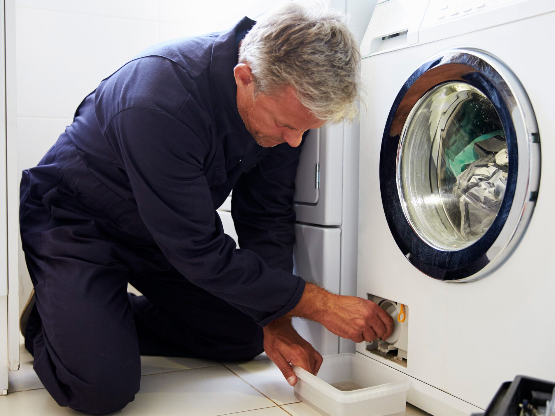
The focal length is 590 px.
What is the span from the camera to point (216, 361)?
1710mm

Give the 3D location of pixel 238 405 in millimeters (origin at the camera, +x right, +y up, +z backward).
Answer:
(-90, -455, -1357)

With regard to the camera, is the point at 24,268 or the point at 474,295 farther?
the point at 24,268

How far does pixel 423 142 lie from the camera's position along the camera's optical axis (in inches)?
50.6

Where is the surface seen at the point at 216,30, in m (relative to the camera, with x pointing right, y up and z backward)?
(-0.21, 0.62, -2.06)

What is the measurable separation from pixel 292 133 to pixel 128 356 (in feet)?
2.15

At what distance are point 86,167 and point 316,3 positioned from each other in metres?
0.66

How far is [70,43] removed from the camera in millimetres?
2051

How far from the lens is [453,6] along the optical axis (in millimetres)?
1145

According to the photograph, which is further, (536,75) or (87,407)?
(87,407)

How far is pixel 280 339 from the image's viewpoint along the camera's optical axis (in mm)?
1389

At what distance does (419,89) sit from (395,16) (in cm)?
21

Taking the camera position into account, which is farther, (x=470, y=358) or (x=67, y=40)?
(x=67, y=40)

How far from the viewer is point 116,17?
2098 millimetres

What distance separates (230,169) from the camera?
1.40 metres

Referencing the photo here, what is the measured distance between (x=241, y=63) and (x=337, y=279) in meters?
0.58

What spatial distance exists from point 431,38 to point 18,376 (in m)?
1.33

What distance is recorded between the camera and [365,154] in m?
1.40

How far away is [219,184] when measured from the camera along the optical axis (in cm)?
141

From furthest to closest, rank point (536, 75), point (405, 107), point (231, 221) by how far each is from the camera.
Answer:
point (231, 221), point (405, 107), point (536, 75)

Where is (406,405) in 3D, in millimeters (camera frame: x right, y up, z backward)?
(295, -452, -1340)

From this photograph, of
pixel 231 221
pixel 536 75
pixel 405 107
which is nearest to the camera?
pixel 536 75

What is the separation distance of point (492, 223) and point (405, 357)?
17.6 inches
